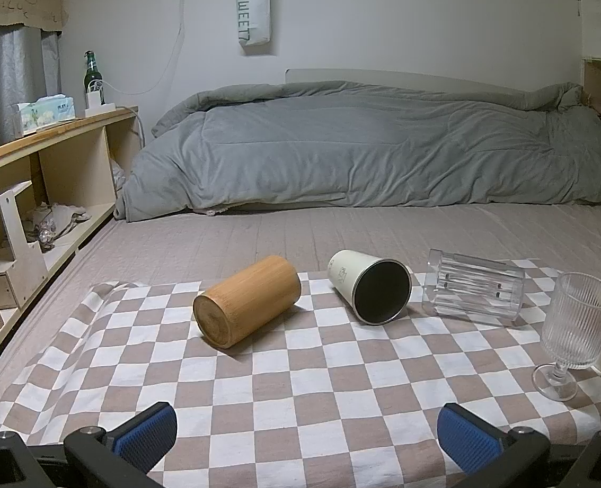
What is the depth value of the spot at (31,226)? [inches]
33
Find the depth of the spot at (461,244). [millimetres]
887
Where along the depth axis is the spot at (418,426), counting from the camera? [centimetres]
32
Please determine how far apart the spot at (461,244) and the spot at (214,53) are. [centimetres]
109
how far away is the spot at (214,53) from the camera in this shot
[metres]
1.33
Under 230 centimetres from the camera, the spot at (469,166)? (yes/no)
Yes.
